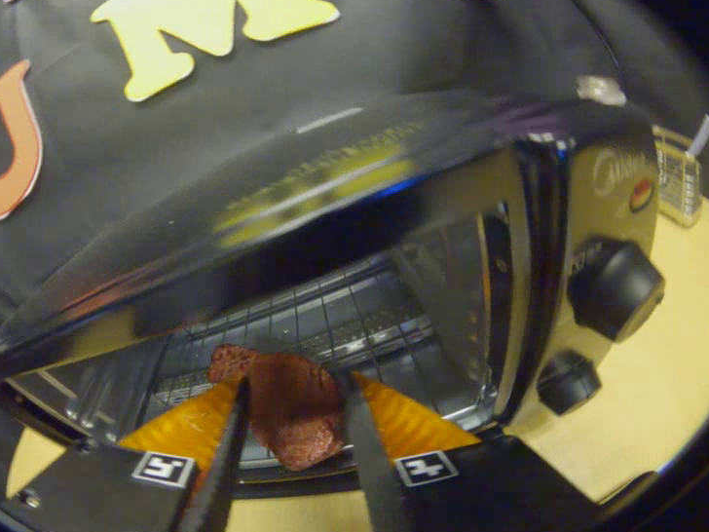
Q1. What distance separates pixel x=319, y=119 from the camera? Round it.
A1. Approx. 41 cm.

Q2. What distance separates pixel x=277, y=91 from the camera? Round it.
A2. Approx. 37 cm.

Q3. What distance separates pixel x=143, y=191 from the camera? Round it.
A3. Approx. 37 cm.

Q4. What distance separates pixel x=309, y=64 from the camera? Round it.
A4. Approx. 36 cm.

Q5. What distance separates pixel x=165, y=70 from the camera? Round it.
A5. Approx. 31 cm.

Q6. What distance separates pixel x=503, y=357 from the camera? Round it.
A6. Approx. 12 cm.

